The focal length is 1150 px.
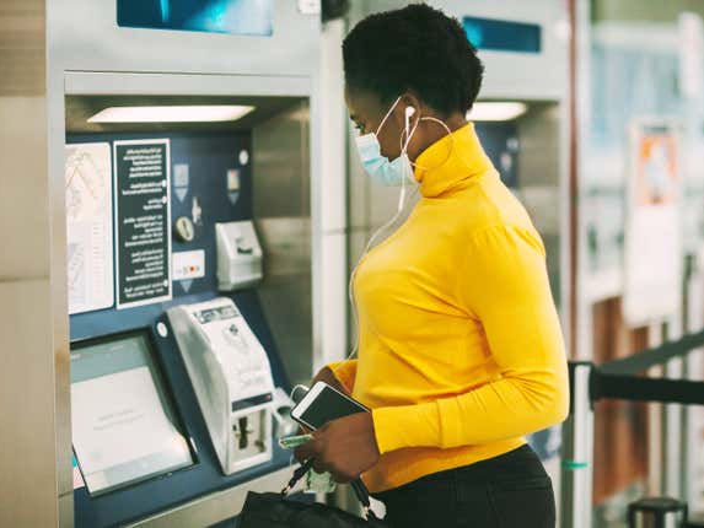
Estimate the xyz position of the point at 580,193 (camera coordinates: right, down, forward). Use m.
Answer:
(0.93, -0.29, 4.64)

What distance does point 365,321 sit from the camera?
6.41 feet

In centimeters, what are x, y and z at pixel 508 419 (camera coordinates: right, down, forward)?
(25, 25, 181)

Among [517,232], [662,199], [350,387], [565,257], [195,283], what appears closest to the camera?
[517,232]

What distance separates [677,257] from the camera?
5.39 meters

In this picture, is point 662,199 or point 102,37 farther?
point 662,199

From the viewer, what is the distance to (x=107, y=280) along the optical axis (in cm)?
233

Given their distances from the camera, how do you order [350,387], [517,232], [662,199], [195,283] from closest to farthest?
[517,232] < [350,387] < [195,283] < [662,199]

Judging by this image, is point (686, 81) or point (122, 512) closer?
point (122, 512)

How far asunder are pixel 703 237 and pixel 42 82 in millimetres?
5217

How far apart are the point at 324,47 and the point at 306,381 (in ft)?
3.09

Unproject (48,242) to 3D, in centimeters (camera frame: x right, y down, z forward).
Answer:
(-52, -4, 196)

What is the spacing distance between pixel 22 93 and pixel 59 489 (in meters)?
0.69

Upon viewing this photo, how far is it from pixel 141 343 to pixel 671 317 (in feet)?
11.5

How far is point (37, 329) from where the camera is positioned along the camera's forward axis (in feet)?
6.59

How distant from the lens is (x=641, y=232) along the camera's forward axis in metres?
5.08

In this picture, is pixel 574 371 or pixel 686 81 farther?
pixel 686 81

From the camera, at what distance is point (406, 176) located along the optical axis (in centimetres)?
200

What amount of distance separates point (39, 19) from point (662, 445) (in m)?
3.39

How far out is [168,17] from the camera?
2234mm

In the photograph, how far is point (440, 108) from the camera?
1906 mm

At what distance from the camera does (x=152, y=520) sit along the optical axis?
227 cm

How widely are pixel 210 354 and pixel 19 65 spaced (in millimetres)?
778
